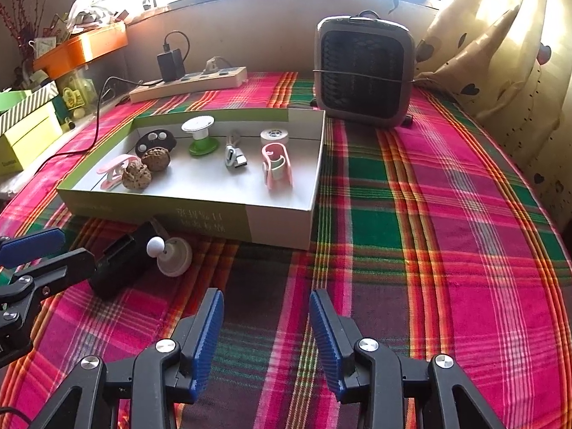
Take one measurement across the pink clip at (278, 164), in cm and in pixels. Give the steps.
Real span ~ 2.3 cm
Opposite edges: (263, 166), (290, 163)
Apparent span = sqrt((290 - 263)**2 + (166 - 163)**2) = 27 px
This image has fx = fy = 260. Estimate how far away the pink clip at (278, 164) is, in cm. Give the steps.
Distance from the camera = focal length * real span / apparent span = 260 * 2.3 / 27 = 22.1 cm
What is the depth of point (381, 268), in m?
0.15
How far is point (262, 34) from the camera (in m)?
0.47
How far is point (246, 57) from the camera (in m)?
0.52
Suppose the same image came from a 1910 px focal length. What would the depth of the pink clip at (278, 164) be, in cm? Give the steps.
Distance from the camera = focal length * real span / apparent span = 1910 * 2.3 / 27 = 162.7 cm
